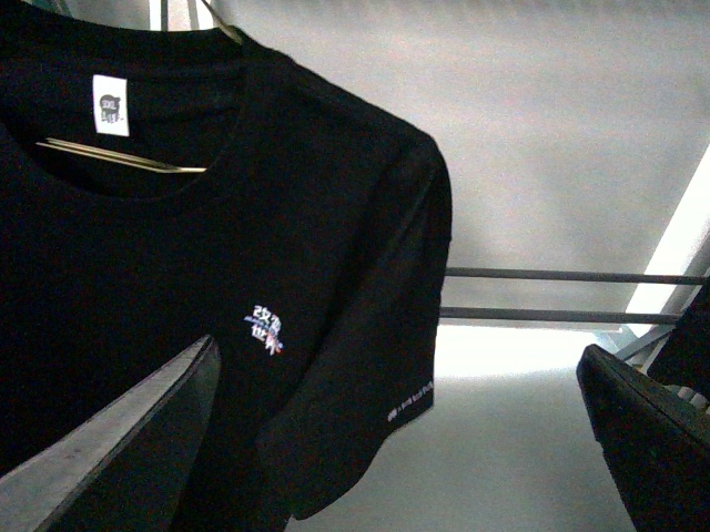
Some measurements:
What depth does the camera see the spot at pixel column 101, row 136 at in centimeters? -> 25.5
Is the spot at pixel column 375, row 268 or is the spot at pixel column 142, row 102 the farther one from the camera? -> spot at pixel column 375, row 268
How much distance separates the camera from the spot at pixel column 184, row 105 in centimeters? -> 24.9
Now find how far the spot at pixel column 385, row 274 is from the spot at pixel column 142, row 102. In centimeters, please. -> 17.8
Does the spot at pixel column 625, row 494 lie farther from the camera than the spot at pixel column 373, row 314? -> No
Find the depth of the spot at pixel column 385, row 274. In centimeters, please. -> 29.8
